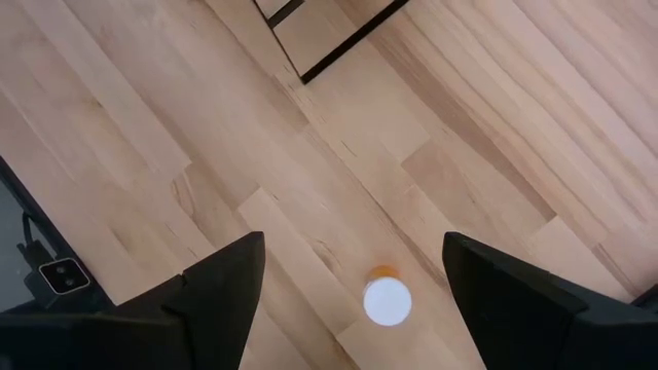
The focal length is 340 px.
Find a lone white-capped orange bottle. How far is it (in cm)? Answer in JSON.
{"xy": [388, 299], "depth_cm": 31.3}
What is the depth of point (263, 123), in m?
0.396
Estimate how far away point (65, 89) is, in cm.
42.5
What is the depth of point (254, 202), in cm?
39.7
